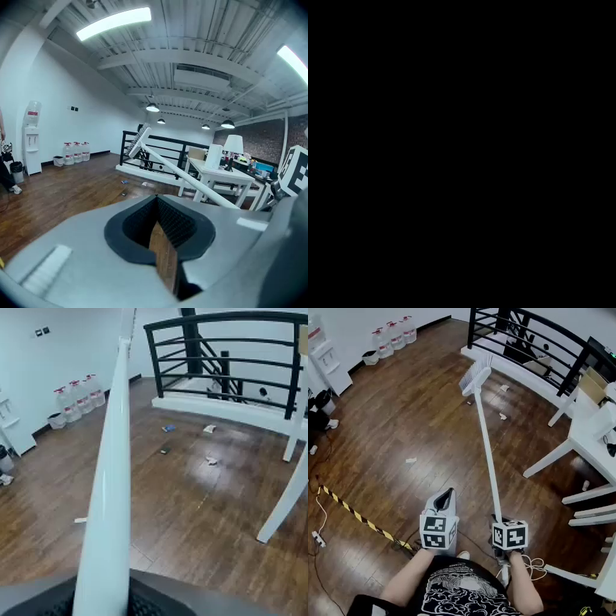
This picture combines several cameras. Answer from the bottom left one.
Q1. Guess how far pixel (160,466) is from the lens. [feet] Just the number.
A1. 4.6

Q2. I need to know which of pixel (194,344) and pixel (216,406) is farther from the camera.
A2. pixel (194,344)

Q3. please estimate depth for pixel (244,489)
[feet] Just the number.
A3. 3.7

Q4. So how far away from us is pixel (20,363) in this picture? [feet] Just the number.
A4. 5.9

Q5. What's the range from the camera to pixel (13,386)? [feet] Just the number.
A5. 5.9

